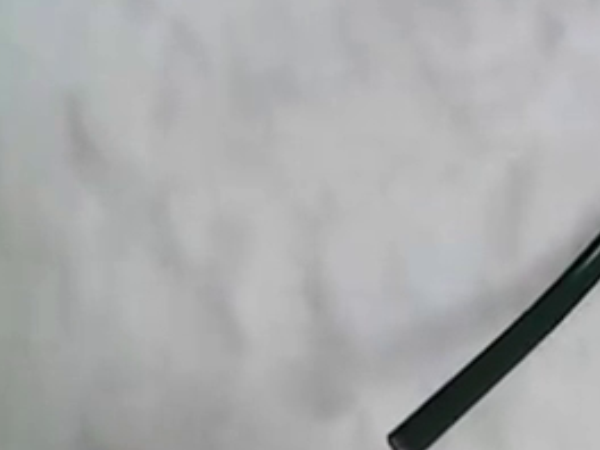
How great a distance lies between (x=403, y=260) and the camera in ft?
0.502

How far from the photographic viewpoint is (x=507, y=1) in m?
0.154

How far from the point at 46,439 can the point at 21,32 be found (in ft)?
0.208

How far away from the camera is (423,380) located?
0.492 feet

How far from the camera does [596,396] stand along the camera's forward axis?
14.4 cm

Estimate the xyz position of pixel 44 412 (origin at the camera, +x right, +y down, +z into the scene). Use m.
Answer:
(-0.039, 0.029, 0.162)

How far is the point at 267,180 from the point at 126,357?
0.035 metres

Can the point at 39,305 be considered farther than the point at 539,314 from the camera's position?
Yes

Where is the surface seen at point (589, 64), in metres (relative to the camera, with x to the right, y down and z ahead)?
(0.042, -0.023, 0.150)

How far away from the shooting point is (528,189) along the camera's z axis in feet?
0.493

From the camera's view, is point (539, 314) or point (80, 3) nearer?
point (539, 314)

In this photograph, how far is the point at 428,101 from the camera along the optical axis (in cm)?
15.5

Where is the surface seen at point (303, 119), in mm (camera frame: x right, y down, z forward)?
(1, -16, 159)

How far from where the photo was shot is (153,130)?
0.164m

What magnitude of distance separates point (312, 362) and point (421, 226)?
2.6cm

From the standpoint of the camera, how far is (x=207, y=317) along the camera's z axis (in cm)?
15.8

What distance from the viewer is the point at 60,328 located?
16.3cm

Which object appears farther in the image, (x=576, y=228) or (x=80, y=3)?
(x=80, y=3)

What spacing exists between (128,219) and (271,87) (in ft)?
0.098

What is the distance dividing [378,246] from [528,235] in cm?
2.2
